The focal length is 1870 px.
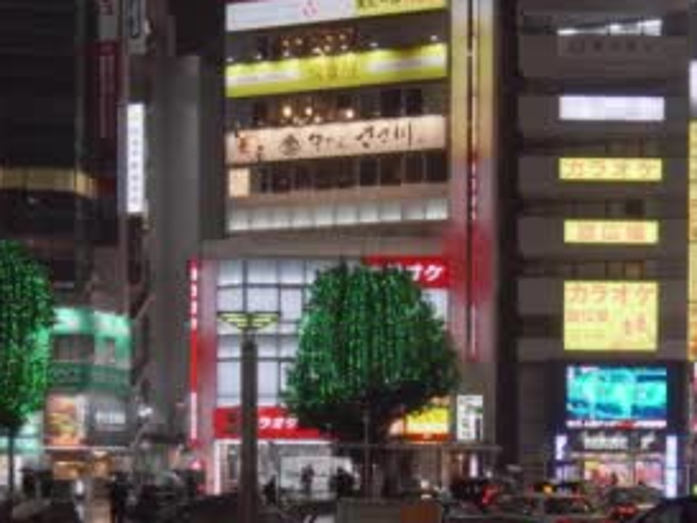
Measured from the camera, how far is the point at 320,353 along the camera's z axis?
74730 mm

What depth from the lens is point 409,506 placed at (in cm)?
3019

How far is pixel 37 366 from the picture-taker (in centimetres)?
5672

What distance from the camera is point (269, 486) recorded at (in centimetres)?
6319

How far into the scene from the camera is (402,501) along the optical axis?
30520 mm

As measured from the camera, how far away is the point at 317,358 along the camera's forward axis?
2944 inches

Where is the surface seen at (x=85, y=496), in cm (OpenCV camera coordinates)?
(-1037, 927, 7375)

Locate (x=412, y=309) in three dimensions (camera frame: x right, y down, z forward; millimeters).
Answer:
(2575, 1959, 75731)

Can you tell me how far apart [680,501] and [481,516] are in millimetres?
6355

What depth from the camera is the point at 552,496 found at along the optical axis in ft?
136

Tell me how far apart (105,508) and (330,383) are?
10.1 metres

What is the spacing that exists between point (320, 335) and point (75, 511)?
1148 inches

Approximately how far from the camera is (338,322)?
7481cm

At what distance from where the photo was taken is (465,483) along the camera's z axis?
56102mm

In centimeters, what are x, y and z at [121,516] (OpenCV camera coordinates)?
(-585, 657, 4811)

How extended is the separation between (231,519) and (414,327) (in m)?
25.8

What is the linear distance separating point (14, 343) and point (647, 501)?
1992 cm
